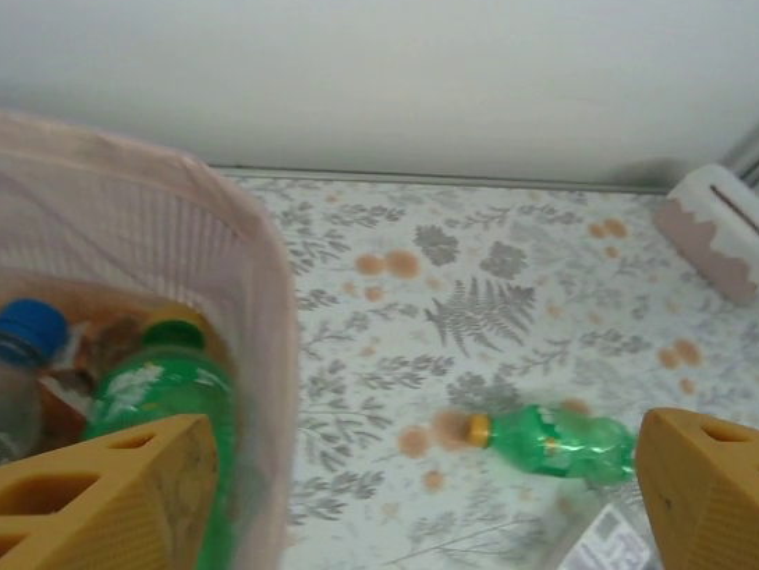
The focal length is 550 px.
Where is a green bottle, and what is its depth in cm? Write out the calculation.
Pixel: (559, 439)
Opposite edges: (546, 476), (559, 409)
Apparent size = √((559 - 546)² + (476 - 409)²) = 68 px
Actual size ≈ 6.1 cm
Distance from the camera = focal length × actual size / apparent size = 550 × 6.1 / 68 = 49.3 cm
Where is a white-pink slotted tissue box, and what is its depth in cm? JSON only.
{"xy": [734, 229], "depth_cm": 75.4}
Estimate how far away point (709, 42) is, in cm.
73.6
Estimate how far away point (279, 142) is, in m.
0.675
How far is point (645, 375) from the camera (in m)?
0.650
